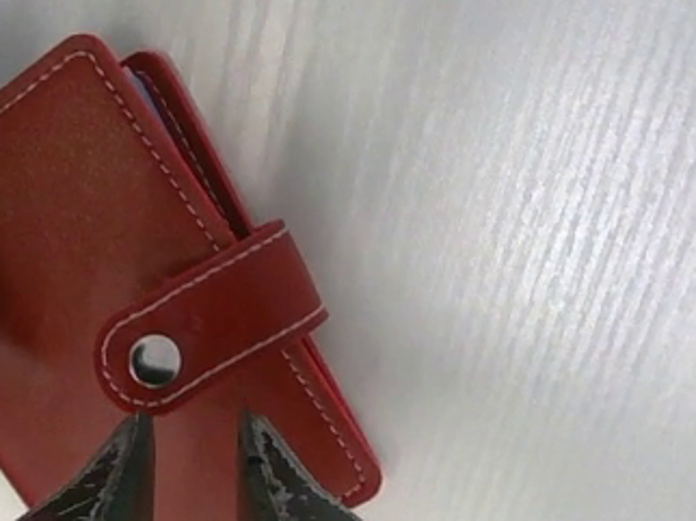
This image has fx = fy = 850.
Input: What's the camera's distance to point (668, 20)?
[1] 23.5 cm
[2] 7.6 cm
[3] 11.0 cm
[4] 16.1 cm
Output: 4
Input: camera to point (621, 336) distance pls
[1] 25.9 cm
[2] 17.6 cm
Output: 2
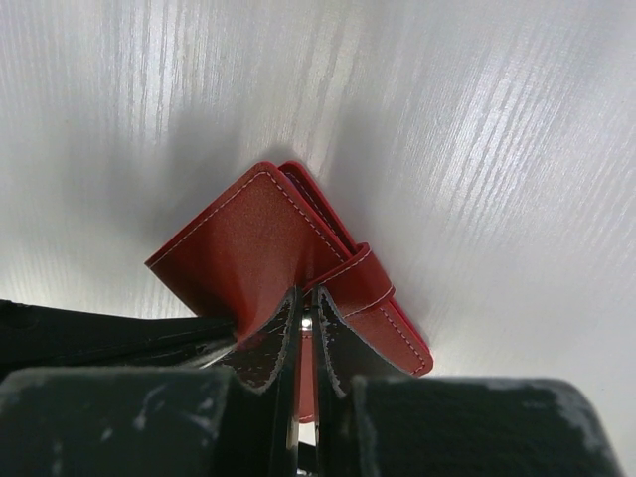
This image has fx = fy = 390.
Input: What's the camera's distance to point (412, 125)?
[1] 23.6 cm
[2] 12.6 cm
Output: 2
Input: camera to point (53, 360) distance pls
[1] 10.3 cm
[2] 5.9 cm
[3] 31.5 cm
[4] 18.0 cm
Output: 1
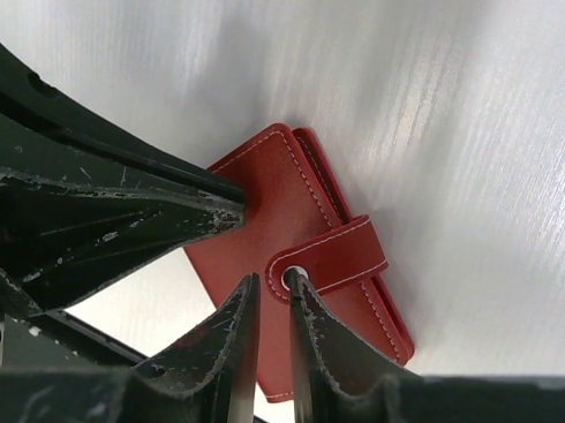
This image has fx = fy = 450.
Input: What's the camera's distance to point (392, 66)?
[1] 16.0 cm
[2] 9.2 cm
Output: 1
Input: camera to point (345, 273) distance pls
[1] 24.8 cm
[2] 10.9 cm
[3] 16.5 cm
Output: 3
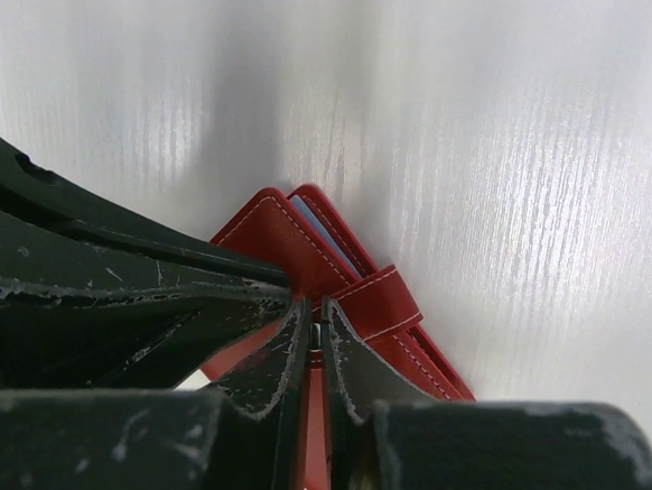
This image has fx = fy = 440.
Input: What's the camera's distance to point (588, 72)?
[1] 63.3 cm
[2] 28.8 cm
[3] 138.7 cm
[4] 13.2 cm
Output: 4
Input: camera to point (253, 340) distance pls
[1] 31.9 cm
[2] 8.1 cm
[3] 16.1 cm
Output: 3
